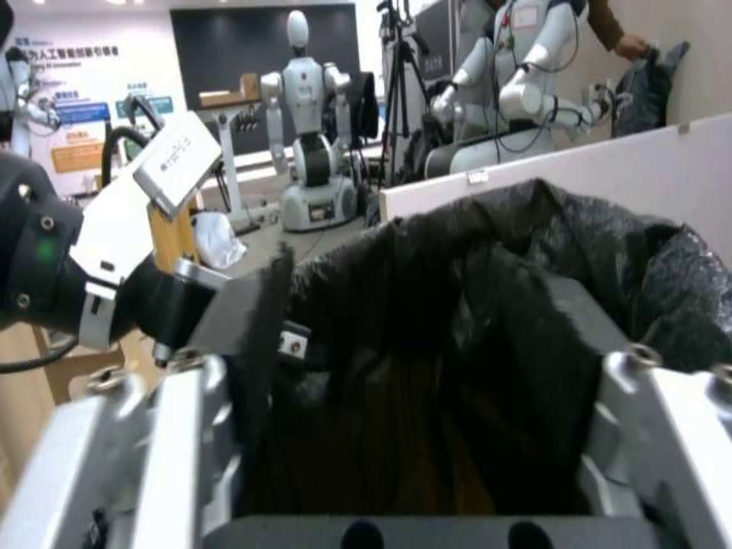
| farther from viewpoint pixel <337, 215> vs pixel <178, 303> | Pixel <337, 215> |
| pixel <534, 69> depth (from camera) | 134 centimetres |
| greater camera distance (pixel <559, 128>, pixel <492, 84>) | Pixel <492, 84> |
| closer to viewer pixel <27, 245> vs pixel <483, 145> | Pixel <27, 245> |
